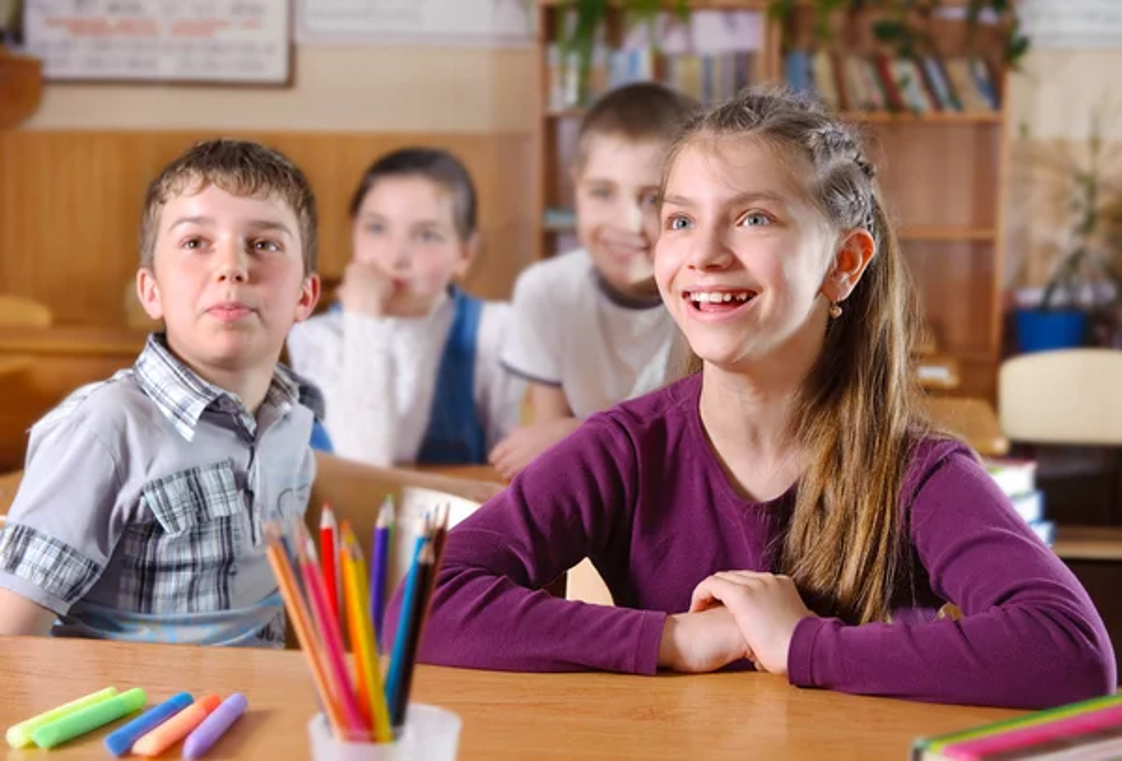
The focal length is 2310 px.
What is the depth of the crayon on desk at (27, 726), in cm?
133.0
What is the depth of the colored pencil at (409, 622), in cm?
115.0
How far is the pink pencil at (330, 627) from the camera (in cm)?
112.1
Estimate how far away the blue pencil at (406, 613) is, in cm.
115.2
